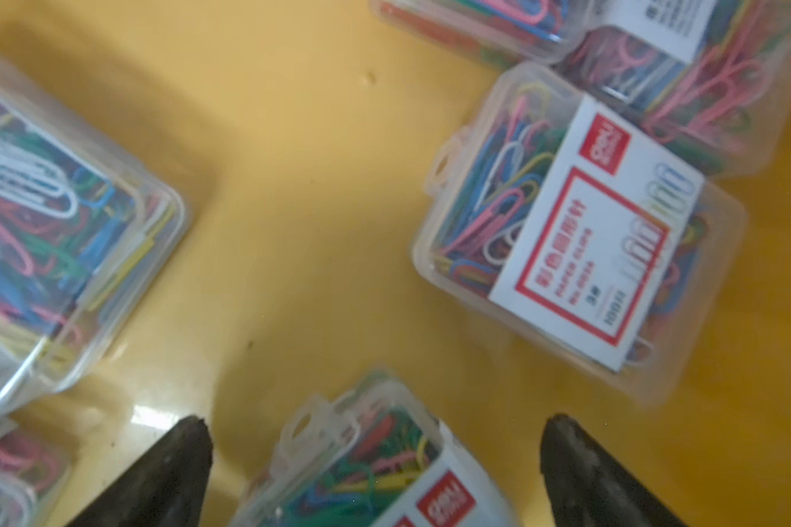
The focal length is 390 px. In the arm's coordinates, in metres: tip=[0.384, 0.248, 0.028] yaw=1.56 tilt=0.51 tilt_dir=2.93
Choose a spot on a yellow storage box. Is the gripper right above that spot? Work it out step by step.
Yellow storage box: at (283, 47)
Spot straight below the gripper: (377, 436)
Gap right in the image: about -0.025 m
Gap up in the image: about 0.092 m
Image right, in the arm's axes = (cos(yaw), sin(yaw)) = (cos(1.56), sin(1.56)) = (0.011, 1.000)
Image up, in the arm's axes = (-sin(yaw), cos(yaw)) = (-1.000, 0.011)
Move = gap right * image right + gap up * image up = -0.025 * (0.011, 1.000) + 0.092 * (-1.000, 0.011) = (-0.092, -0.024) m
New position = tip + move = (0.384, 0.248) + (-0.092, -0.024) = (0.292, 0.224) m
Length of the move = sqrt((-0.092)^2 + (-0.024)^2) = 0.095 m
Lined up (within 0.02 m)? 0.095 >= 0.02, so no
